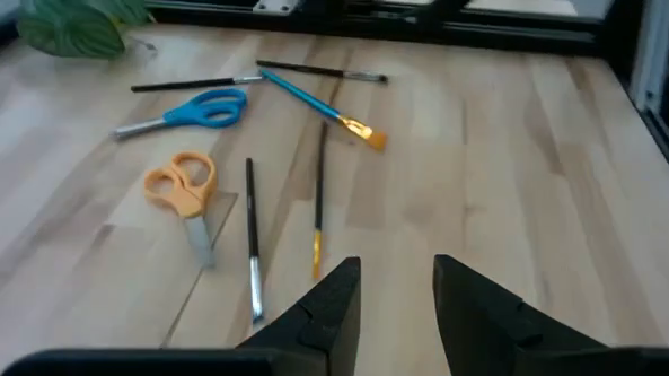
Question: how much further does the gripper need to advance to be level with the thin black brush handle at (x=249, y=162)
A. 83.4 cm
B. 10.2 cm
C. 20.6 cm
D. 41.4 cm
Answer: C

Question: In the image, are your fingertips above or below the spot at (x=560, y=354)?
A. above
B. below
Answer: A

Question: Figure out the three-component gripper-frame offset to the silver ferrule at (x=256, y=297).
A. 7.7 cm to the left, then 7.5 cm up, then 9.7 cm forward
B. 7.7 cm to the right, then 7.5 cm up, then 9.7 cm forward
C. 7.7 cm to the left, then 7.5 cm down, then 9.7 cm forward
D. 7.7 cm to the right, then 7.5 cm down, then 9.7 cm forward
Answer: C

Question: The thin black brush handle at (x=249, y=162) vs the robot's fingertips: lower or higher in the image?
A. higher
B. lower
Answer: A

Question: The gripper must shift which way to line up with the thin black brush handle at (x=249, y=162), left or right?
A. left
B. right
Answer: A

